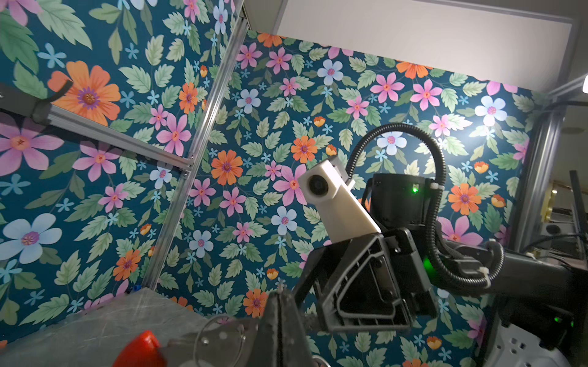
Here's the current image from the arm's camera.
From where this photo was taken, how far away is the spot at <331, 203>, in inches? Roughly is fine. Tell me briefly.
Roughly 8 in.
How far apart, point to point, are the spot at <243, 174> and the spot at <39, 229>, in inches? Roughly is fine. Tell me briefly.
Looks like 19 in.
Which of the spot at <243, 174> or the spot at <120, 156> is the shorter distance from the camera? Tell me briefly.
Should be the spot at <120, 156>.
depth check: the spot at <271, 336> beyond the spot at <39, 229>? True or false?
false
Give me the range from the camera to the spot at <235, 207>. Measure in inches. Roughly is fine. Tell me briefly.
Around 28 in.
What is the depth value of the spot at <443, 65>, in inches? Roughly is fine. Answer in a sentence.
I'd estimate 27 in.
